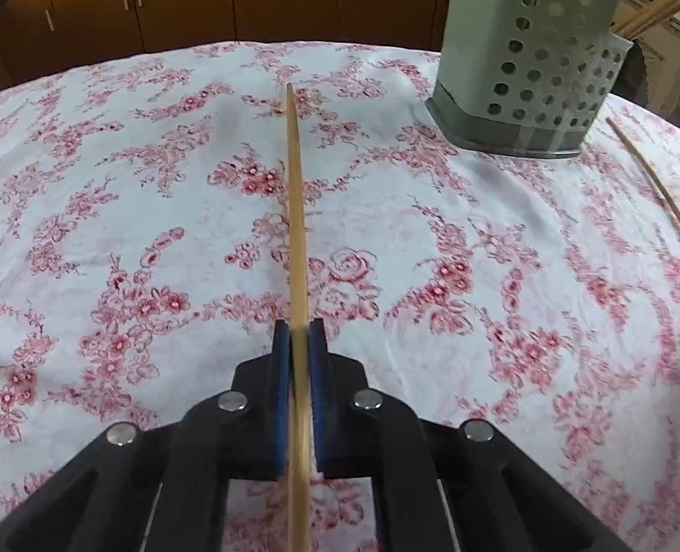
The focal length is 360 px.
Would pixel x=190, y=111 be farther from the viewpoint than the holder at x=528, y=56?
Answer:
yes
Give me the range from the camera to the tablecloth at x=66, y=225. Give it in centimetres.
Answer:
Looks like 14.9 cm.
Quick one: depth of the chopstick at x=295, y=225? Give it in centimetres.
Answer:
I'd say 15.2 cm.
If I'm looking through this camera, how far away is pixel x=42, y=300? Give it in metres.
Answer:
I'd say 0.124 m.
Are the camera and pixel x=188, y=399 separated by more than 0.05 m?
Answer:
yes
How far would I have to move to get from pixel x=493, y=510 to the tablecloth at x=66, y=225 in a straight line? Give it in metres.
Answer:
Roughly 0.209 m in a straight line.
